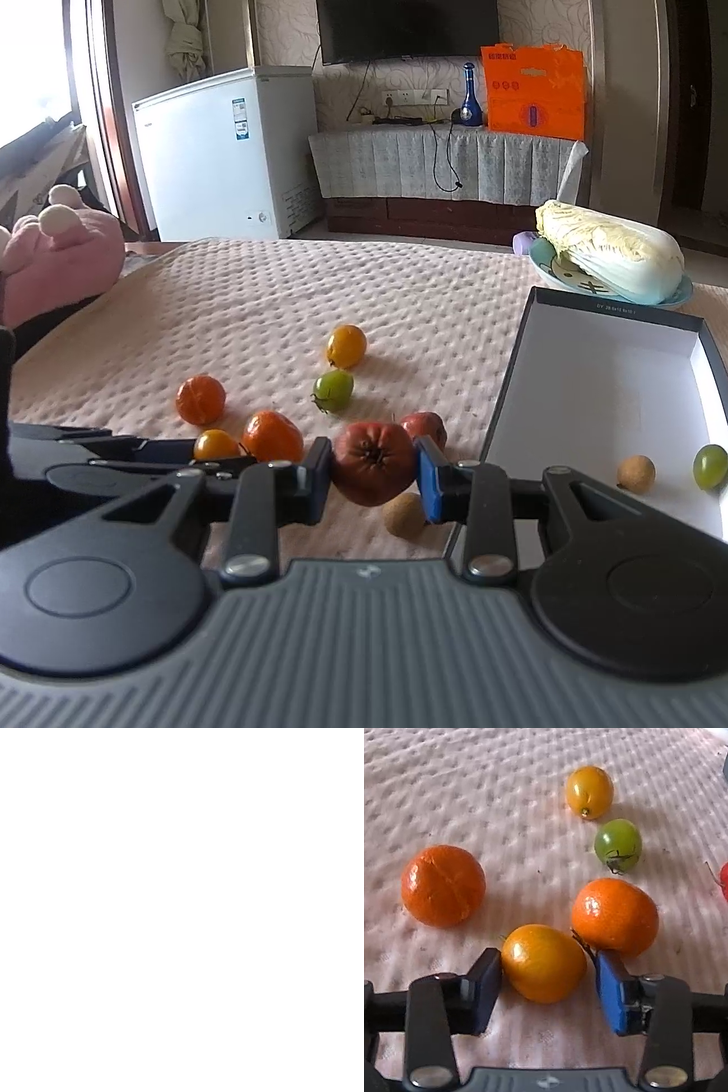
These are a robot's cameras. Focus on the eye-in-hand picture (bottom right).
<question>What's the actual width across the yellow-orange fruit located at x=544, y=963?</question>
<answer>Around 1.4 in.</answer>
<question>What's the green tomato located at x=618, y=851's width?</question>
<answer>Around 1.1 in.</answer>
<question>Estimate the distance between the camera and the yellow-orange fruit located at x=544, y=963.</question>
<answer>Around 5.9 in.</answer>
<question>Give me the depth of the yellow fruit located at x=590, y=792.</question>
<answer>Around 9.9 in.</answer>
